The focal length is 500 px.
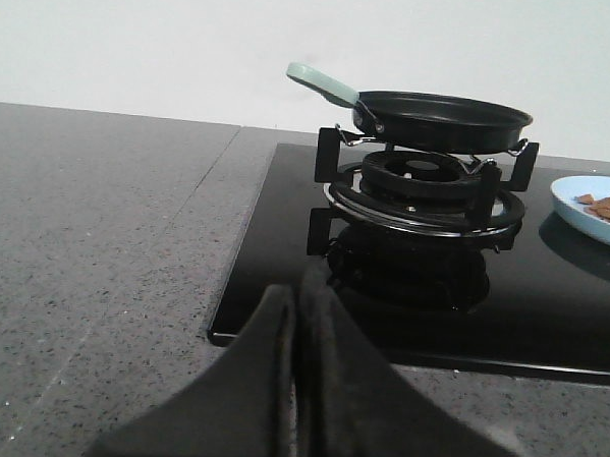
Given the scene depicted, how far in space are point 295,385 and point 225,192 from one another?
0.366m

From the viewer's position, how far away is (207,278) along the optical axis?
0.318 meters

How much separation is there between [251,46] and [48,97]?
0.305 m

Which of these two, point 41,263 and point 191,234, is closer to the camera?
point 41,263

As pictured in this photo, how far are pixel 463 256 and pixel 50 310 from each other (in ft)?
0.901

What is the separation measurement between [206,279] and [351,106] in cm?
18.1

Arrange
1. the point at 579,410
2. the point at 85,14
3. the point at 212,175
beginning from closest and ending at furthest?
the point at 579,410 → the point at 212,175 → the point at 85,14

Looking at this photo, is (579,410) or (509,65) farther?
(509,65)

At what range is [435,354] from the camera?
26.2 centimetres

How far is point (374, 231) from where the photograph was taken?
15.81 inches

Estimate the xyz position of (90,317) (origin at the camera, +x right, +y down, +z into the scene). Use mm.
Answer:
(-115, 47, 271)

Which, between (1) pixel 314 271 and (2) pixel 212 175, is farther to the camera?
(2) pixel 212 175

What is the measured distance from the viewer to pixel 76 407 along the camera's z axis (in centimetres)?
21.3

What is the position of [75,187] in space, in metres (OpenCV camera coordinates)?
(-0.202, -0.036, 0.442)

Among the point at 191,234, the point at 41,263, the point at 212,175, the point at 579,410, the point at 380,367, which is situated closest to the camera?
the point at 380,367

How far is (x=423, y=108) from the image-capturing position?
50.7 cm

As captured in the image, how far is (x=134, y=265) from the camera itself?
0.326 m

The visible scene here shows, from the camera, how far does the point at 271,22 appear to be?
66.9 centimetres

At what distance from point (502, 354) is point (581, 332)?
0.062m

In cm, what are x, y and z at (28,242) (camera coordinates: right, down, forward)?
(-18.7, 0.9, 34.1)

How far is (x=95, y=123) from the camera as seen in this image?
2.179 feet

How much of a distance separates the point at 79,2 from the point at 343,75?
369mm

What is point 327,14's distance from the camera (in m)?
0.663
